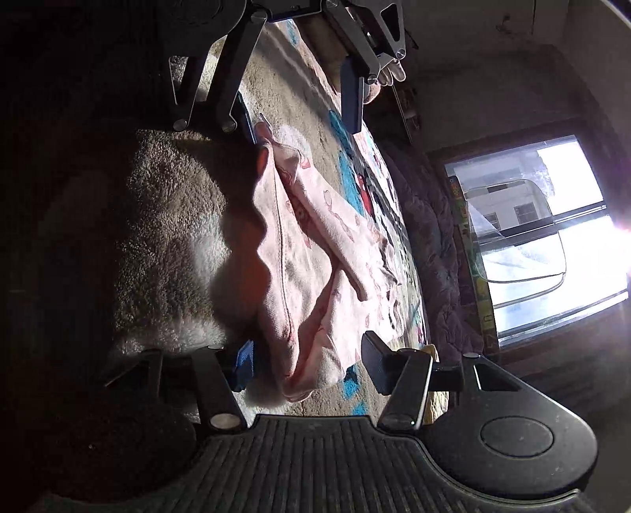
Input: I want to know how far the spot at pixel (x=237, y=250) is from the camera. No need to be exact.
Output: 15 centimetres
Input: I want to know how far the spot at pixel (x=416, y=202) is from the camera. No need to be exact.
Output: 152 centimetres
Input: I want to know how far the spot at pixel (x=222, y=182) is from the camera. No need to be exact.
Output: 15 centimetres
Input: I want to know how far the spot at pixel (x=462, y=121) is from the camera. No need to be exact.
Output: 178 centimetres
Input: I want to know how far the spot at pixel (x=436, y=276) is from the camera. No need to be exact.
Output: 145 centimetres
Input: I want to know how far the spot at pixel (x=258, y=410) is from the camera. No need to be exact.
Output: 12 centimetres
